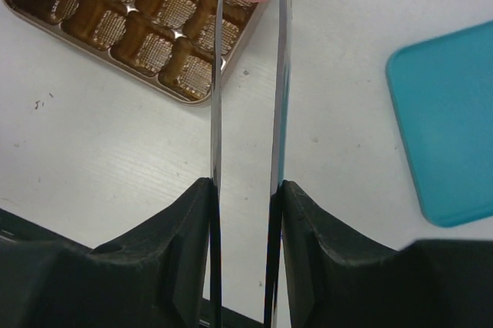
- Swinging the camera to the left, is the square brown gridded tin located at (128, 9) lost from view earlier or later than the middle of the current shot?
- Later
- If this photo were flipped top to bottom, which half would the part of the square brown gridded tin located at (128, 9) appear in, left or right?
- Left
